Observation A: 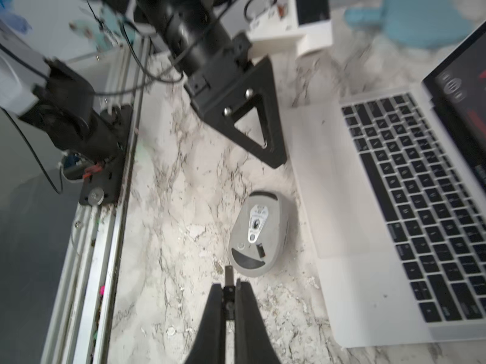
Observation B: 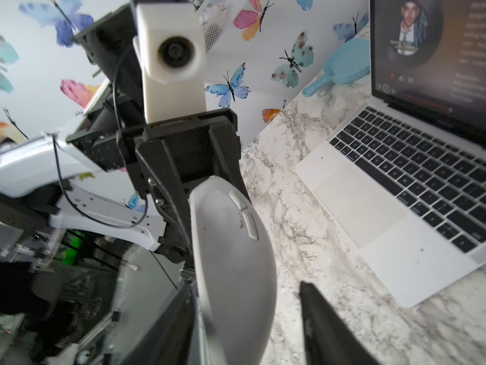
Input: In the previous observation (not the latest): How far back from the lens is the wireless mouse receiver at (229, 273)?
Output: 4.2 inches, roughly.
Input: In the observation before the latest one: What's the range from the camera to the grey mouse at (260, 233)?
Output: 9.8 inches or so.
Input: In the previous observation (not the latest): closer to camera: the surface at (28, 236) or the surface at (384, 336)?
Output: That would be the surface at (384, 336).
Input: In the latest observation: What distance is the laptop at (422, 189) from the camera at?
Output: Depth: 11.6 inches.
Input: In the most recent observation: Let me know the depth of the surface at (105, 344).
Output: 28.1 inches from the camera.
